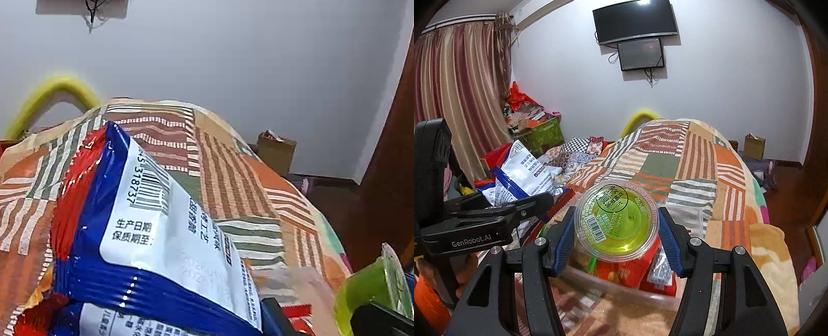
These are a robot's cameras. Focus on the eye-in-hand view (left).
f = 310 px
When you look at this picture and think about how far things are from the camera, which would you say is nearer, pixel (14,217) or pixel (143,128)?
pixel (14,217)

Determine the distance from pixel (265,175) to pixel (193,39). In cm, please. Roughly is fine.
108 cm

Could you work out the distance between pixel (209,327) and pixel (146,135) (cm)? Roughly is fine.
55 cm

Estimate depth: pixel (265,175). In cm, please. Roughly is fine.
65 cm

Looking at this photo, would you say pixel (209,327) is nearer to the camera than pixel (193,39)?
yes

How far apart, point to point, are pixel (143,128) and pixel (14,217) (cm)? Roughly is fine.
32 cm

